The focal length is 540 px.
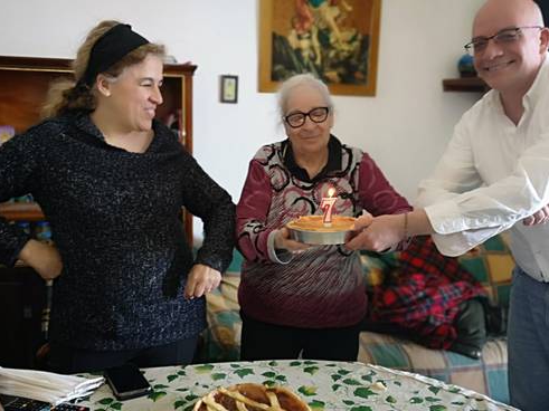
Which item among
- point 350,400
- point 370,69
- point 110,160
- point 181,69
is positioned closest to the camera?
point 350,400

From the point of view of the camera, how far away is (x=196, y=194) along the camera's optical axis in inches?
60.9

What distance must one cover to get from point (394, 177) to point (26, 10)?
2427mm

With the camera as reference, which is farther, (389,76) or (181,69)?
(389,76)

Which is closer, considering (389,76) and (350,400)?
(350,400)

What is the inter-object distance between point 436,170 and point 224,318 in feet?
4.49

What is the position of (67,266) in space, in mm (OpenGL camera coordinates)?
(-537, -158, -1407)

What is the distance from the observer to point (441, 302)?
8.62 feet

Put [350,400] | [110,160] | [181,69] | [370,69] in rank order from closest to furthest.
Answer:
[350,400]
[110,160]
[181,69]
[370,69]

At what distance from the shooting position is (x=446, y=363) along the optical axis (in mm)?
2455

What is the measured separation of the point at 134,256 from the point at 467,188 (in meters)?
0.97

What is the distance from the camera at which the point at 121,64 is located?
1.42 m

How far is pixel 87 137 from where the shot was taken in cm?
142

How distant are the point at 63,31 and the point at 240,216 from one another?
203 centimetres

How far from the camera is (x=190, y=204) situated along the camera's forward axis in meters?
1.57

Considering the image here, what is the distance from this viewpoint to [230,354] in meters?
2.46

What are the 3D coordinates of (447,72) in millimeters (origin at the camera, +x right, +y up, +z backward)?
(1148, 885, -3579)

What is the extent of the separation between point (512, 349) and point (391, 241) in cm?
56

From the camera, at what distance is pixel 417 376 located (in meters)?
1.28

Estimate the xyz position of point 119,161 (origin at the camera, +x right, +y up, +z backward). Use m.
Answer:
(-0.40, 0.12, -1.41)

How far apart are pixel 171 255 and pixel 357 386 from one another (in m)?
0.58

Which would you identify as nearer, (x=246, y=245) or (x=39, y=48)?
(x=246, y=245)

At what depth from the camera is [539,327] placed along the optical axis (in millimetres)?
1457
